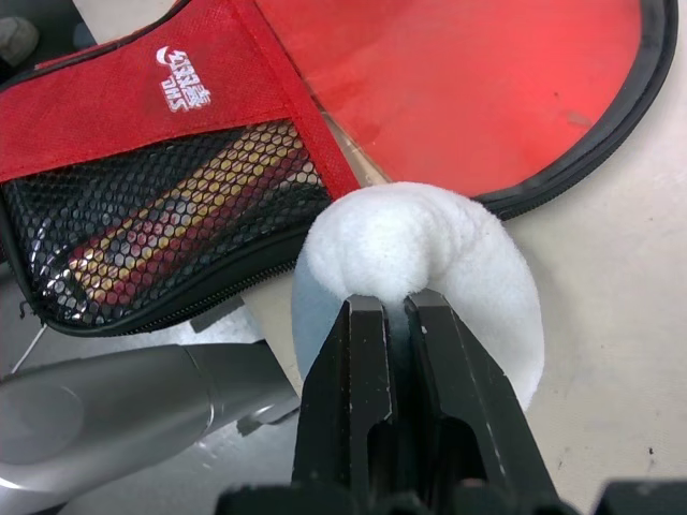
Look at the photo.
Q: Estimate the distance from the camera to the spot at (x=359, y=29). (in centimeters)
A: 18.3 centimetres.
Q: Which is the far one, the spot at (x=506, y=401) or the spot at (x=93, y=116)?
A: The spot at (x=93, y=116).
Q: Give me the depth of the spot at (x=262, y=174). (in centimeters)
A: 16.8 centimetres.
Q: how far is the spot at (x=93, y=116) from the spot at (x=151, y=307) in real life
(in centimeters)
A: 9.0 centimetres.
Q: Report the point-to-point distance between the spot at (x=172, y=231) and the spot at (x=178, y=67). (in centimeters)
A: 7.6 centimetres.
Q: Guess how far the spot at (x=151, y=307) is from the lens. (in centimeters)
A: 16.4 centimetres.
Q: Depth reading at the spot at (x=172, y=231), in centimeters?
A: 16.8 centimetres.
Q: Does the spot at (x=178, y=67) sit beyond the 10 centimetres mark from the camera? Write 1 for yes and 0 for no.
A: 1
